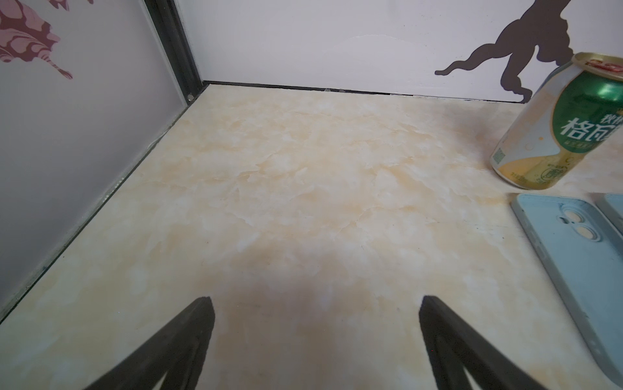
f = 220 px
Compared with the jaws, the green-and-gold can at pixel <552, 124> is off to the right.
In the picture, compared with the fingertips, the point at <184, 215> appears higher.
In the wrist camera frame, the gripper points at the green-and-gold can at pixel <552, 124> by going up.
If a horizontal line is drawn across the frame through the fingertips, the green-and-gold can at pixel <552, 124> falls above it.
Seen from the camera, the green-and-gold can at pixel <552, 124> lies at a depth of 19.6 cm.
